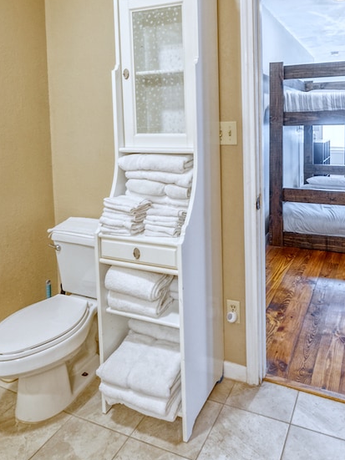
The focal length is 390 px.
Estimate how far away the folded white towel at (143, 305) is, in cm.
163.6
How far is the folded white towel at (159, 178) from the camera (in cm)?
165.8
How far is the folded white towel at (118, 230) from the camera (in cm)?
165.1
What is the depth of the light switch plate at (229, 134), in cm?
179.8
